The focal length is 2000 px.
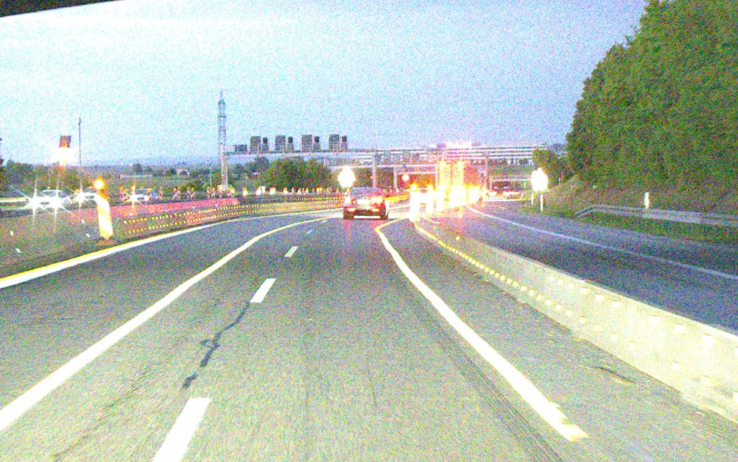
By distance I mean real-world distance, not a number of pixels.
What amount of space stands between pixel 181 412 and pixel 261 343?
5505 mm

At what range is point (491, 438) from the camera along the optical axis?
11853mm

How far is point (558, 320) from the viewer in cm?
2191

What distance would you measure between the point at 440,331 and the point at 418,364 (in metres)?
3.33

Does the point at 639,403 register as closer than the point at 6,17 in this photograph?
Yes

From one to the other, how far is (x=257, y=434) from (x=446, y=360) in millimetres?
5216

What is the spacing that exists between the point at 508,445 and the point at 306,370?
4550 mm

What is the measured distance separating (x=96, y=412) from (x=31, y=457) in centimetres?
216

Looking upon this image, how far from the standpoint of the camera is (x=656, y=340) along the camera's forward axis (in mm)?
16287

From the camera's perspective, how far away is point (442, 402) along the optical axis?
45.1 feet

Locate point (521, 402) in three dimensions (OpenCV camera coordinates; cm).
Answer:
(105, 117, 1384)

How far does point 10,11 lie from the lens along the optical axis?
40290mm

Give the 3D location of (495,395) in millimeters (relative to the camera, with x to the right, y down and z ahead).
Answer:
(899, 1152, 14209)

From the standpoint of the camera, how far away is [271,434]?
38.9ft

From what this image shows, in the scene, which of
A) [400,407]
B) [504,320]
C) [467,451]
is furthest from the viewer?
[504,320]

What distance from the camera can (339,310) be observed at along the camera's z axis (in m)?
23.3

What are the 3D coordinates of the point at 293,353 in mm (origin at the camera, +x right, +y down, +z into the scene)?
(-651, 1057, 17395)

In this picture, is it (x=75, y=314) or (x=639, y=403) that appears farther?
(x=75, y=314)

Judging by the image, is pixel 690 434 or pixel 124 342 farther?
pixel 124 342

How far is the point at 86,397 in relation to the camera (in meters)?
13.9

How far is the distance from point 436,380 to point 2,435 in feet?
14.3

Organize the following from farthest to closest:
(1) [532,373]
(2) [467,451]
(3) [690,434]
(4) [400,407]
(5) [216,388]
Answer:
1. (1) [532,373]
2. (5) [216,388]
3. (4) [400,407]
4. (3) [690,434]
5. (2) [467,451]

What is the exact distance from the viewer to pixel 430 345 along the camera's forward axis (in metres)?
18.3
